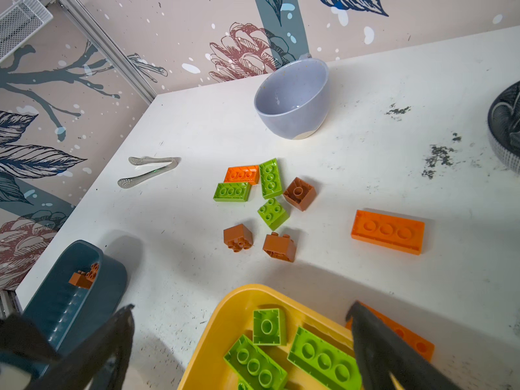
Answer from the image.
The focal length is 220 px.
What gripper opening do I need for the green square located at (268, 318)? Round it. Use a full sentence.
The real-world width of the green square located at (268, 318) is close to 4 cm.
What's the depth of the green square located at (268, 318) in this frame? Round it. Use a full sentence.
The distance from the camera to the green square located at (268, 318) comes out to 24 cm.
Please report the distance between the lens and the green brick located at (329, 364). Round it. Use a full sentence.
The camera is separated from the green brick located at (329, 364) by 20 cm.
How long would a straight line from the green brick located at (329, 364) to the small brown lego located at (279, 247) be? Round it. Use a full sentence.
From the green brick located at (329, 364) to the small brown lego located at (279, 247) it is 11 cm.
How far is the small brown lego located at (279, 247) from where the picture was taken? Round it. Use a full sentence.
From where the picture was taken, the small brown lego located at (279, 247) is about 27 cm away.
